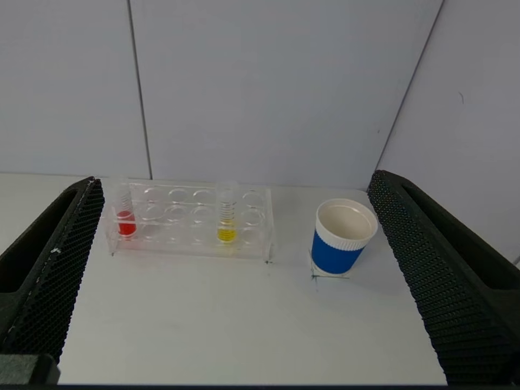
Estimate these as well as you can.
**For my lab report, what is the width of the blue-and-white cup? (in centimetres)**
6.5

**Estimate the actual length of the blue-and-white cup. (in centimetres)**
10.3

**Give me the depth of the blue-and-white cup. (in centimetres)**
48.0

